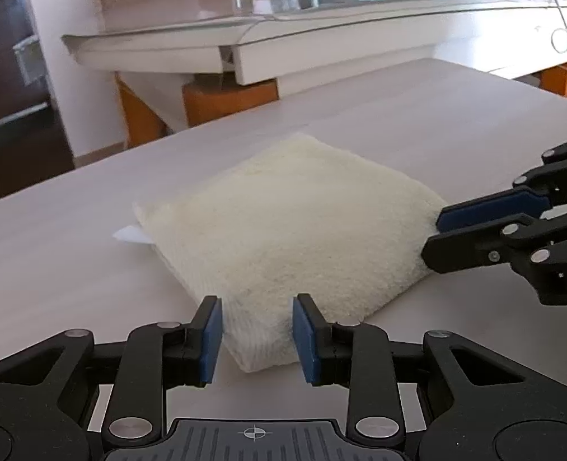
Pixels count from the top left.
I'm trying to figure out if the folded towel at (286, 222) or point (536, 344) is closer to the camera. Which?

point (536, 344)

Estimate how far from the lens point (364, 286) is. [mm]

approx. 186 mm

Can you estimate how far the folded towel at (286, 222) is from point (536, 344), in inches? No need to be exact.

approx. 6 in

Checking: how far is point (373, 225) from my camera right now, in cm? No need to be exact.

approx. 22 cm

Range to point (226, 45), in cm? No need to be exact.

approx. 37 cm

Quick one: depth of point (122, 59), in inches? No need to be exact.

approx. 17 in

